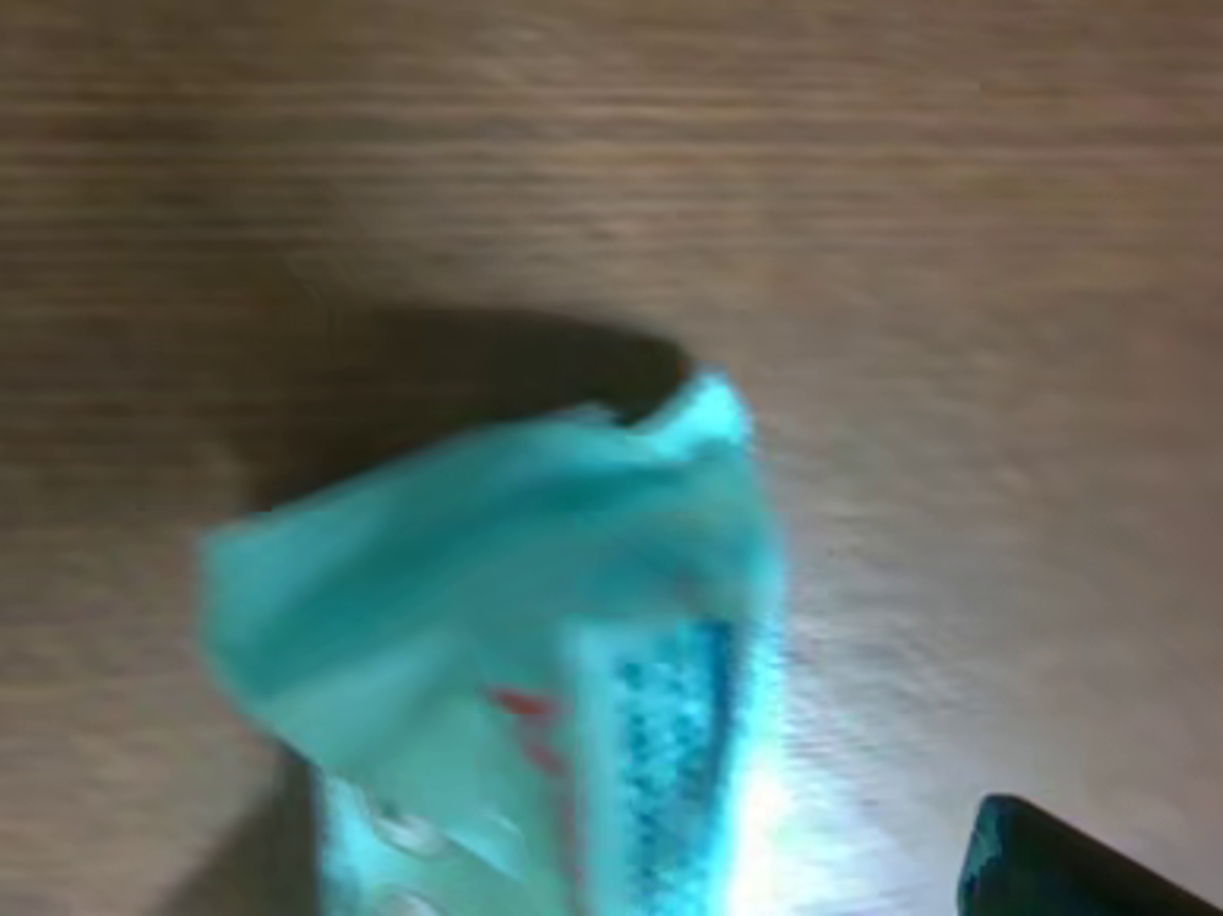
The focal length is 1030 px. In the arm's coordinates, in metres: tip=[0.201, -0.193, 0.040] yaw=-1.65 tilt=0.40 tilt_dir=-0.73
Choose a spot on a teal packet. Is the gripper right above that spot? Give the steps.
Teal packet: pixel (491, 617)
Spot straight below the gripper: (462, 848)
Error right in the image ≈ 0.002 m
Error up in the image ≈ 0.022 m
Image right, in the arm's axes = (cos(yaw), sin(yaw)) = (cos(-1.65), sin(-1.65)) = (-0.079, -0.997)
Image up, in the arm's axes = (-sin(yaw), cos(yaw)) = (0.997, -0.079)
Move = error right · image right + error up · image up = 0.002 · (-0.079, -0.997) + 0.022 · (0.997, -0.079) = (0.022, -0.004) m
Goal = tip + move = (0.201, -0.193) + (0.022, -0.004) = (0.223, -0.197) m
Length of the move = √(0.022² + (-0.004)²) = 0.022 m
Lined up (within 0.02 m)? 0.022 ≥ 0.02, so no
